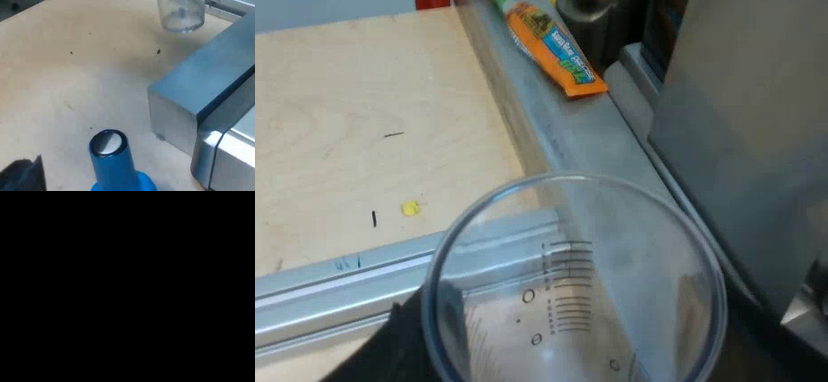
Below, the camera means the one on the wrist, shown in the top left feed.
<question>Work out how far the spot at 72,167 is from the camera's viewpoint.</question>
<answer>35.2 centimeters</answer>
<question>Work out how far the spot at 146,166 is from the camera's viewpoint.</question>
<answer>34.3 centimeters</answer>
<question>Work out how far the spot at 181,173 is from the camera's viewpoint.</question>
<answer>33.2 centimeters</answer>
